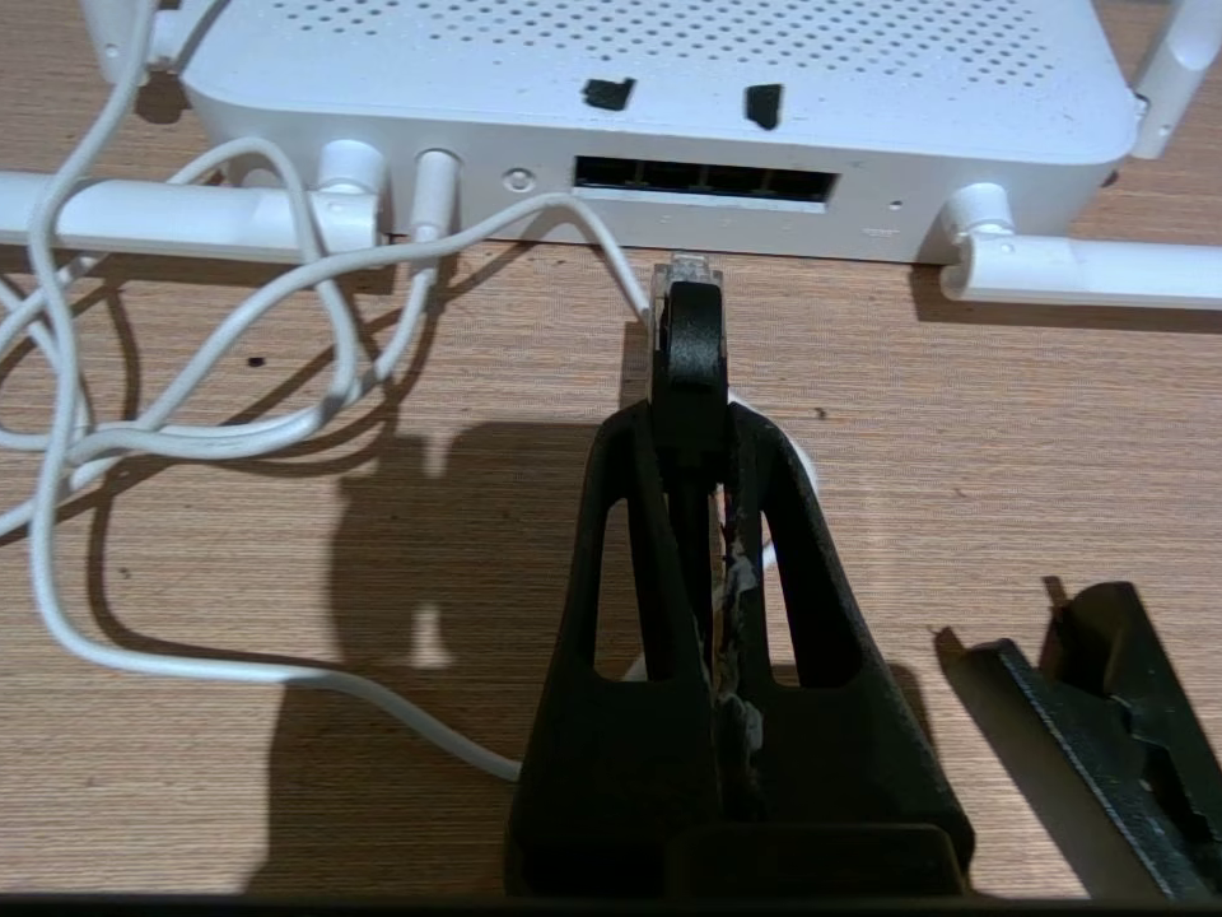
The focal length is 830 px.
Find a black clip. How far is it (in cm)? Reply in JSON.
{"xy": [1087, 721], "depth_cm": 12.8}
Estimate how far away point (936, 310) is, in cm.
18.5
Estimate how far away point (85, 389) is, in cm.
15.8
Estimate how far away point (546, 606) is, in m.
0.147
